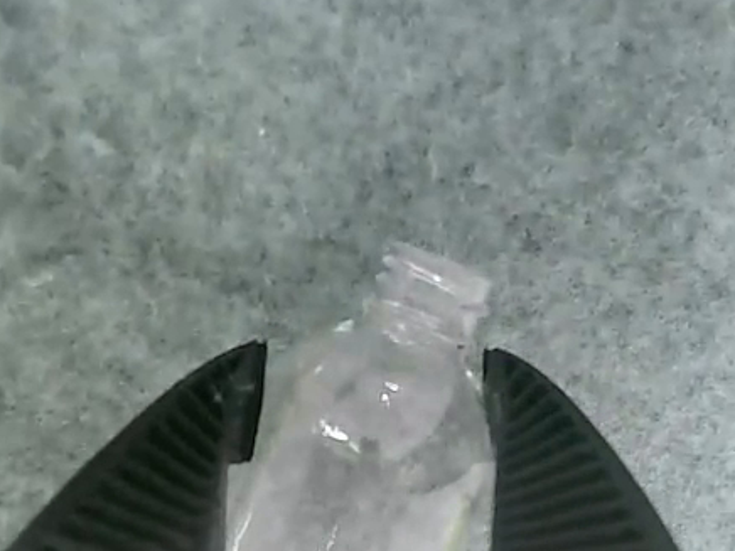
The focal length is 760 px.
Is the uncapped bottle at <363, 469> at less than 10 cm from the camera? Answer: Nope.
Is the spot at <105, 22> at less than 9 cm from the camera? Answer: Nope.
Is the spot at <348, 88> at less than 8 cm from the camera? Answer: Nope.
Is the spot at <440, 346> at less than 6 cm from the camera? Answer: Nope.
Is the spot at <725, 472> at less than 40 cm from the camera? Answer: Yep.
Is the spot at <101, 543> at less than 20 cm from the camera? Answer: Yep.
Where along the depth axis is the spot at <368, 263>, counting from the camera, in cm? Answer: Maybe 14 cm.
How far apart, point to point, are the spot at <725, 472> and the uncapped bottle at <363, 469>, in cm? Answer: I'd say 9 cm.
